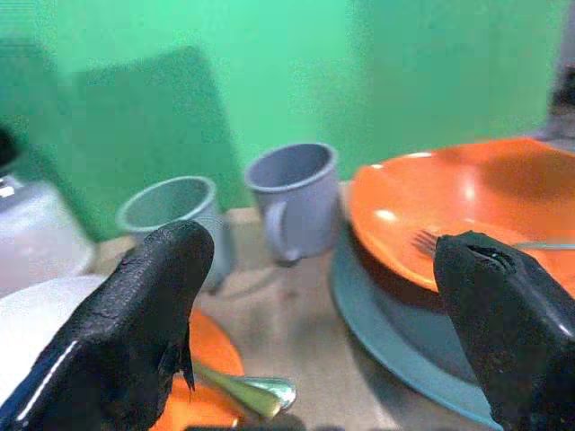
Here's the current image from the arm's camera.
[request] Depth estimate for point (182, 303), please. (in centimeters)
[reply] about 8.0 cm
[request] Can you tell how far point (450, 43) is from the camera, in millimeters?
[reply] about 358 mm
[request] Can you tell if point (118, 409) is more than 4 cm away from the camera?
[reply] yep
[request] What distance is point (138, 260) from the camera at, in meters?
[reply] about 0.073 m
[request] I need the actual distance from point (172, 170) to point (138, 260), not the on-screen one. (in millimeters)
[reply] about 334 mm
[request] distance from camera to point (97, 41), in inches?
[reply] about 12.5 in
